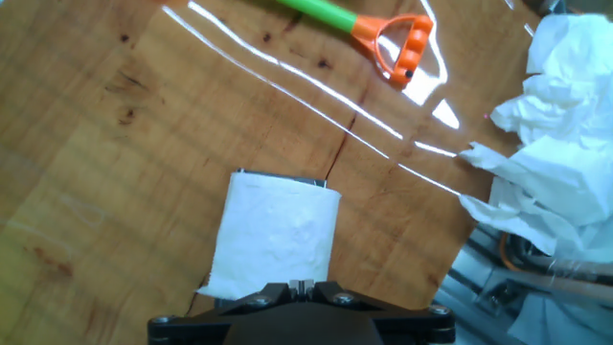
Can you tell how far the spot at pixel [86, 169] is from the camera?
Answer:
48.7 cm
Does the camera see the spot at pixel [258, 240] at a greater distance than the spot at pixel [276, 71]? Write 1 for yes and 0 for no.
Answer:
0
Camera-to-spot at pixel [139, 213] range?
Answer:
48.2 cm
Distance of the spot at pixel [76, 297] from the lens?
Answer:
46.8 cm
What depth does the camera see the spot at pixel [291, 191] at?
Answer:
37.0 cm
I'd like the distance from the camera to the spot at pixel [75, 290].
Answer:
46.9 cm
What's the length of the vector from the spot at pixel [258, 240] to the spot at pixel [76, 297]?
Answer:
24.5 cm
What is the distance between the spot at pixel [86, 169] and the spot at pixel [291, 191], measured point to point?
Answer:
26.2 cm
